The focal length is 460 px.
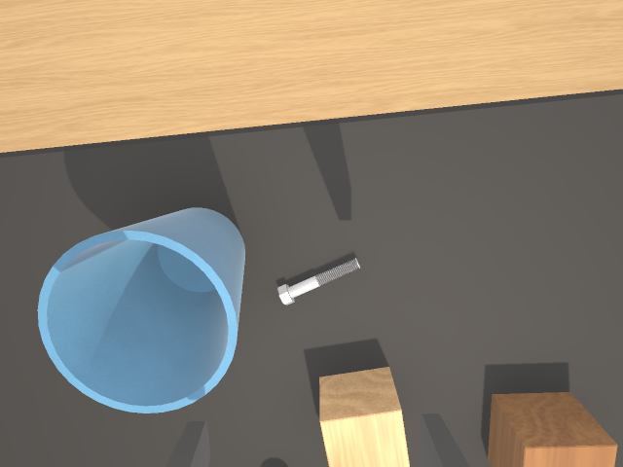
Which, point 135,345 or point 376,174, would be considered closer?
point 135,345

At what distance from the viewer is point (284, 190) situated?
0.754 ft

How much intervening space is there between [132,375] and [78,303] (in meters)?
0.034

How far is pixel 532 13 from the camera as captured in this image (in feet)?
3.022

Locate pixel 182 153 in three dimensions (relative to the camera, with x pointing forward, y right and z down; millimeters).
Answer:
(226, -63, -39)

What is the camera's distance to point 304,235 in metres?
0.236

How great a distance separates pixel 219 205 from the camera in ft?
0.761

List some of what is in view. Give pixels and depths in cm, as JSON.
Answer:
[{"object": "bolt", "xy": [315, 281], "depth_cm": 23.4}, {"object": "cube", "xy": [546, 433], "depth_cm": 22.5}, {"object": "cup", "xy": [147, 310], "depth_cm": 21.0}, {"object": "block", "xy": [362, 419], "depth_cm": 21.8}]

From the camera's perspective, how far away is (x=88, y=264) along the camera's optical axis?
16.8cm

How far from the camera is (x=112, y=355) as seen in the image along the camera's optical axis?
0.586 ft

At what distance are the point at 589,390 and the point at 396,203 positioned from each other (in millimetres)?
153

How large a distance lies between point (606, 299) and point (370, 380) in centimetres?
13.1

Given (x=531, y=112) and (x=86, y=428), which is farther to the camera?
(x=86, y=428)

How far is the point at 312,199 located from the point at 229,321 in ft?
0.306

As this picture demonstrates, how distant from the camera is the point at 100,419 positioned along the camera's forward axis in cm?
26.5

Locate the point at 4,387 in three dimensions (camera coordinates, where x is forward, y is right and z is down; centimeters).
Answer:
(26.0, -17.2, 8.7)

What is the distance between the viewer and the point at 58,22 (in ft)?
3.070

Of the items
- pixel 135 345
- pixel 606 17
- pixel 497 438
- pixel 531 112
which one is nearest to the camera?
pixel 135 345
